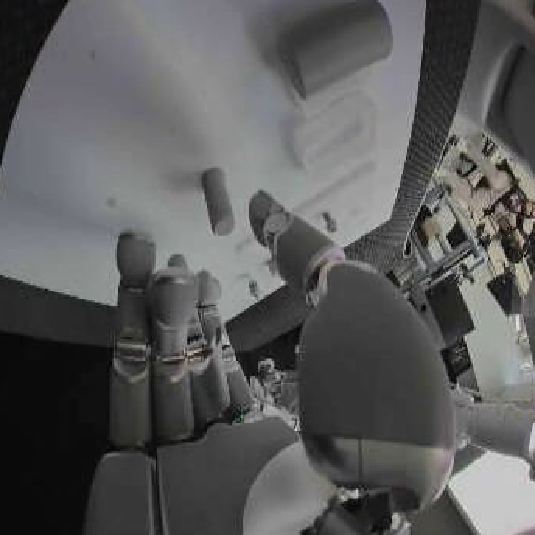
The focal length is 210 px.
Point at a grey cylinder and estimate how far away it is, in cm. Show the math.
Location: (213, 181)
Edges: (210, 168), (225, 235)
Apparent size = √((225 - 210)² + (235 - 168)²) = 69 px
Physical size ≈ 4.3 cm
Distance from the camera = focal length · physical size / apparent size = 210 · 4.3 / 69 = 13.1 cm
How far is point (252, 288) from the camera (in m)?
0.290
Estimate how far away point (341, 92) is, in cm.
12.0
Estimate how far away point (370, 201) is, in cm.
25.2
